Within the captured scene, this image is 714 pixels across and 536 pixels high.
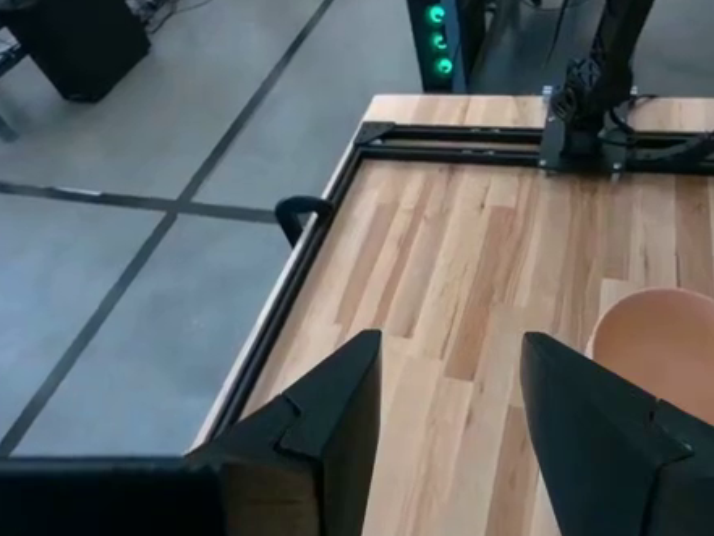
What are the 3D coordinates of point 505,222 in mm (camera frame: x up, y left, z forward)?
(67, -220, 755)

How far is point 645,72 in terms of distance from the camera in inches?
88.13

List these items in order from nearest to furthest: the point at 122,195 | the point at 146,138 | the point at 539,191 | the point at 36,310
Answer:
the point at 539,191
the point at 36,310
the point at 122,195
the point at 146,138

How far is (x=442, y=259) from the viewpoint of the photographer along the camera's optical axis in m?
0.742

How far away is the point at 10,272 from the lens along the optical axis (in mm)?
2419

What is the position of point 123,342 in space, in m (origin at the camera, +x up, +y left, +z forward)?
(-0.271, 0.839, 1.998)

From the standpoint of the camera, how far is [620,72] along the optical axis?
2.105 ft

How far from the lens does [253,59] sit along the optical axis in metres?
3.133

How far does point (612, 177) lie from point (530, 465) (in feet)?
1.495

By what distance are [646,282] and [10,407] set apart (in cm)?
209.6

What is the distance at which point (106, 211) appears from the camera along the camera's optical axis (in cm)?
253.3

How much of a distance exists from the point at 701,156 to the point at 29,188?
302.5 centimetres

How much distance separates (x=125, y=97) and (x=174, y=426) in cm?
223.4

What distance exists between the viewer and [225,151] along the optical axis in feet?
8.554

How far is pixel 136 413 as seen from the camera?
1793 millimetres

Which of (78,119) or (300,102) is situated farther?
(78,119)

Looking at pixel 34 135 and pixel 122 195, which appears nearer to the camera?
pixel 122 195

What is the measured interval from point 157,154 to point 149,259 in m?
0.744

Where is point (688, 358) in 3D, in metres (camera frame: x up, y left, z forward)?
(-0.081, -0.297, 0.438)

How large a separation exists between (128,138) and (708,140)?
2.834 metres

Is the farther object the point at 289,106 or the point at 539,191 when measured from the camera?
the point at 289,106

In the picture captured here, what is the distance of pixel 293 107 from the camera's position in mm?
2707

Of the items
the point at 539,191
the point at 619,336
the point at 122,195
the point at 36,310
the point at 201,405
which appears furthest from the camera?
the point at 122,195
